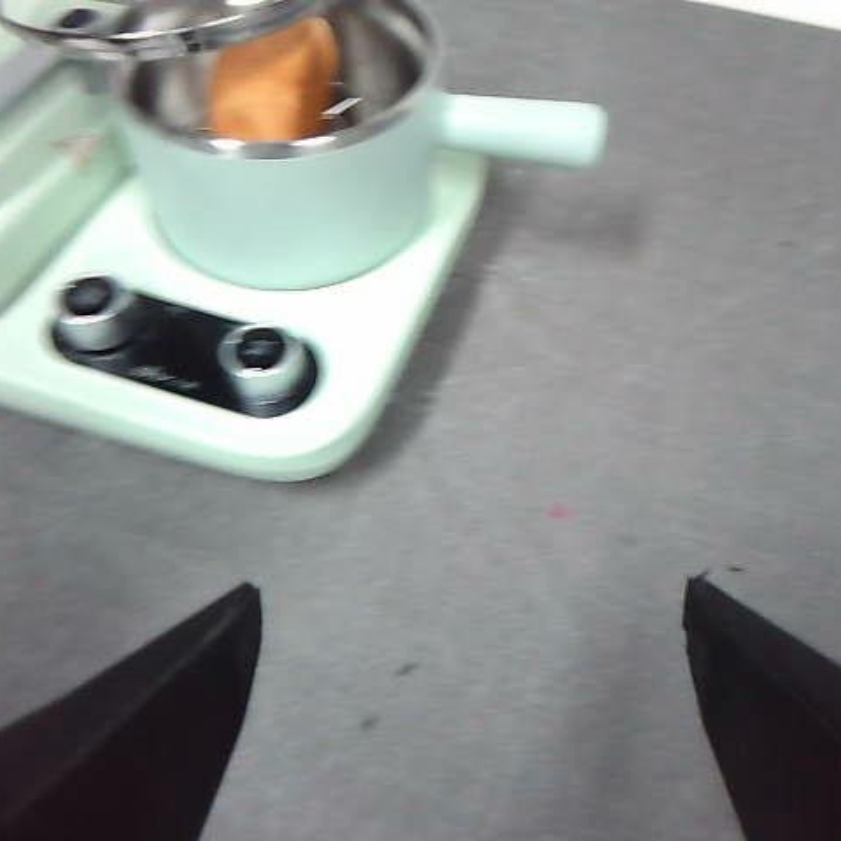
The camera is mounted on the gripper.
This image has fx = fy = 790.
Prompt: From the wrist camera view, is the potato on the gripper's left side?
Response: Yes.

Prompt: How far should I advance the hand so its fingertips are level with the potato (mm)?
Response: 296 mm.

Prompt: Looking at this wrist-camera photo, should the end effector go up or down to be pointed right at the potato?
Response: Up.

